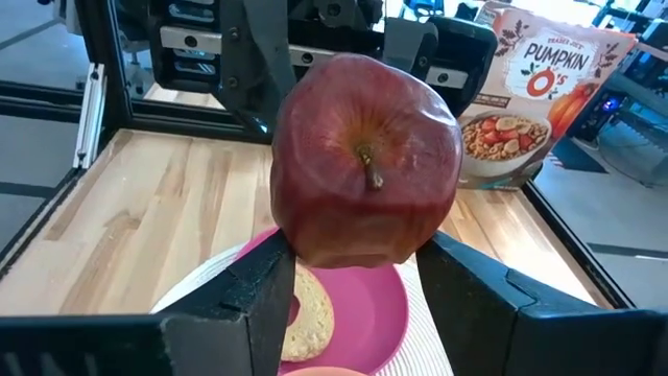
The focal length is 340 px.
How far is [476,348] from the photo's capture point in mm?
74

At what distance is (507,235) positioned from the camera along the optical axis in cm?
54.2

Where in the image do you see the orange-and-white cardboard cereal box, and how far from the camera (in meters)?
(544, 85), 0.488 meters

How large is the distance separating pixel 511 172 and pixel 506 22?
0.26 m

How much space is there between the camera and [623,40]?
1.506 ft

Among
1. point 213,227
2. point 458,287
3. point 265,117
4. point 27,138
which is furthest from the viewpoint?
point 27,138

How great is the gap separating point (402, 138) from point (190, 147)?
51.7 cm

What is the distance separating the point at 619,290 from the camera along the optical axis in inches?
18.56

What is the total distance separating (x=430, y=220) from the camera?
89 mm

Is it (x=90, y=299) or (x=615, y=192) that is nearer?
(x=90, y=299)

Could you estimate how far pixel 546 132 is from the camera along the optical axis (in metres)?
0.55

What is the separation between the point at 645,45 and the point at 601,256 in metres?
2.21

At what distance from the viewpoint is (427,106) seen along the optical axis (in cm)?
9.3

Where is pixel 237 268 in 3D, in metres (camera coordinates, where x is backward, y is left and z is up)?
(-0.075, 0.021, -0.017)

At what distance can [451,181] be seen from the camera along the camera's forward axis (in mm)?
90

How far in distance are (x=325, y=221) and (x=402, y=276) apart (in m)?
0.37

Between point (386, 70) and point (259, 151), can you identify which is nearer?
point (386, 70)

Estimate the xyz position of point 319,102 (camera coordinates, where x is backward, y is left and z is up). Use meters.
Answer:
(-0.090, 0.003, 0.023)
